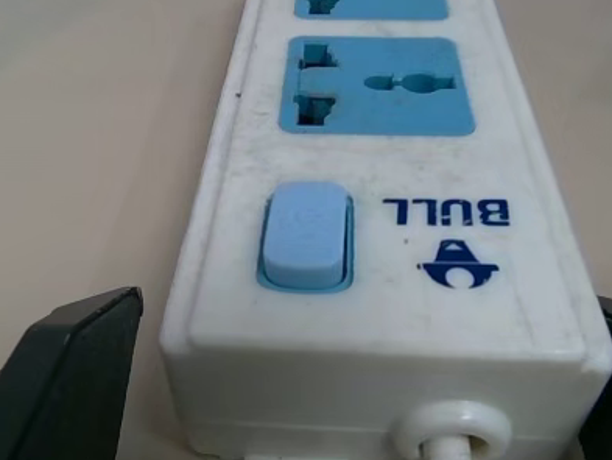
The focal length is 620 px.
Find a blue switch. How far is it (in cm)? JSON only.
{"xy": [304, 236], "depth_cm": 8.1}
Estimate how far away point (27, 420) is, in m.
0.063
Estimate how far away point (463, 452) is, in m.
0.080
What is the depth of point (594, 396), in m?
0.077
